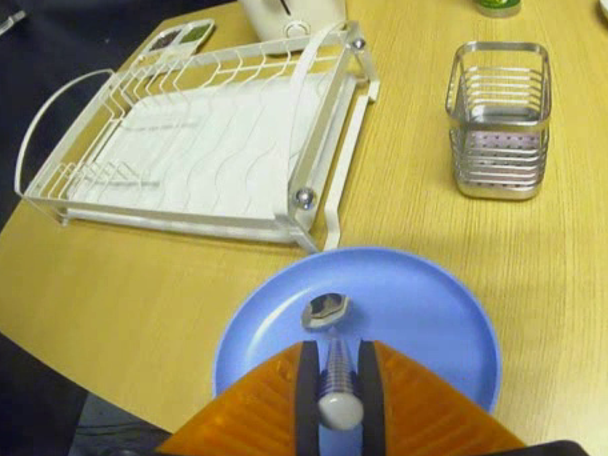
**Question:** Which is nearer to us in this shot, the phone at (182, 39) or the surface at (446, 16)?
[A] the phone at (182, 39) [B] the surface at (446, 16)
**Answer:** [B] the surface at (446, 16)

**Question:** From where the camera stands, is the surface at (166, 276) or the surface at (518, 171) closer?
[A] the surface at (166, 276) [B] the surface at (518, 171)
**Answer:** [B] the surface at (518, 171)

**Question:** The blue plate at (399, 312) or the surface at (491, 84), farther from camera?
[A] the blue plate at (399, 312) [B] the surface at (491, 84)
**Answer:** [B] the surface at (491, 84)

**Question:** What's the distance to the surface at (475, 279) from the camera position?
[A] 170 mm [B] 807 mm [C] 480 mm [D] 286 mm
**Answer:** [D] 286 mm

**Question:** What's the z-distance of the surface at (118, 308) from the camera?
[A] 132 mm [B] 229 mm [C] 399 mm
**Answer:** [C] 399 mm

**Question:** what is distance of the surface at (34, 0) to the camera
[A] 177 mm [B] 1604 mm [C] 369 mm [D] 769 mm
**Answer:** [D] 769 mm

